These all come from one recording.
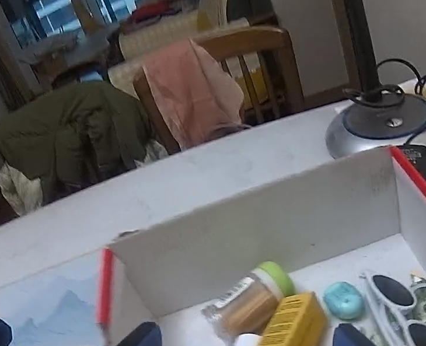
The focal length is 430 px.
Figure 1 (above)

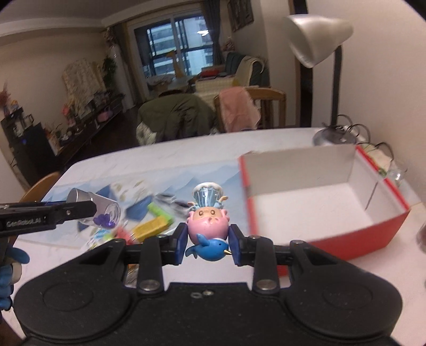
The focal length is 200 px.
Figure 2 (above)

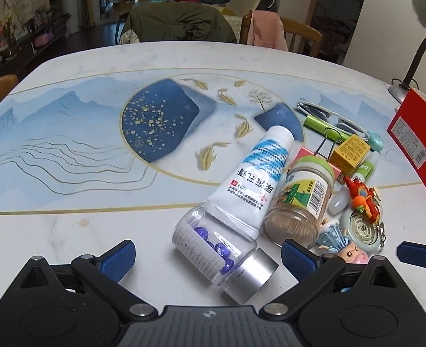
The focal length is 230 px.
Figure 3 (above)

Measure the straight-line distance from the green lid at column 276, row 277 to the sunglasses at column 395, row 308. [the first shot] 0.108 m
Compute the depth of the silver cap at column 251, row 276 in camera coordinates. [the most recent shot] 0.124 m
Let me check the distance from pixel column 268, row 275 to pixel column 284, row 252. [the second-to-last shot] 0.030 m
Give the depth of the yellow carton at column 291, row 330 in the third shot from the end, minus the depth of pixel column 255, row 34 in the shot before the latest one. -1.562 m
